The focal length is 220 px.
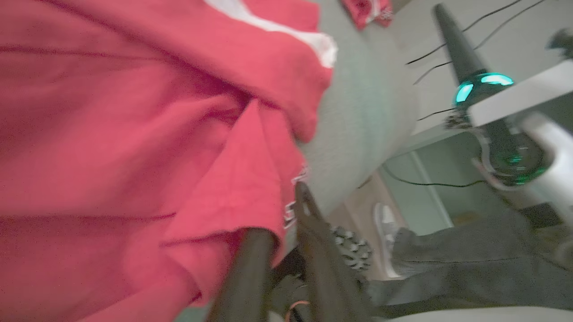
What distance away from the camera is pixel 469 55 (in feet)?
0.715

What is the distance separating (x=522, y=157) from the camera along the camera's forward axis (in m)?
0.174

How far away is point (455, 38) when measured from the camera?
0.714 feet

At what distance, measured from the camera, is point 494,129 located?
0.601ft

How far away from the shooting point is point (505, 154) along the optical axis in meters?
0.183

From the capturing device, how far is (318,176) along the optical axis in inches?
8.05

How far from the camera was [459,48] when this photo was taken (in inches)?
8.67

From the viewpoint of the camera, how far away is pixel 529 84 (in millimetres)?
151

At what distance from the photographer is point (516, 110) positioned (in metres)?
0.159
